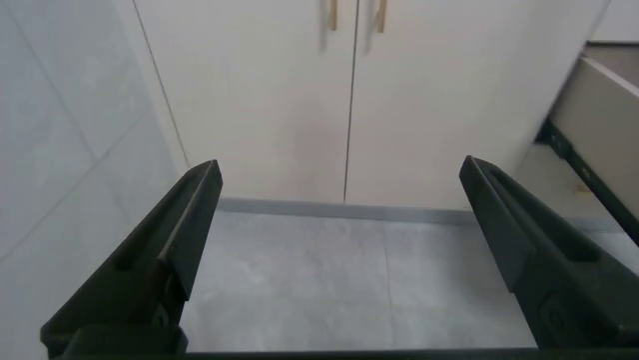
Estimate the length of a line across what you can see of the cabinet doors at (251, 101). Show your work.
Real span ~ 39.1 cm
Opposite edges: (167, 101), (349, 101)
Span in the image = 349 - 167 = 182 px
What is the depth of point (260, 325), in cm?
74.8
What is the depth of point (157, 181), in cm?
74.0
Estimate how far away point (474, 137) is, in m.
0.703
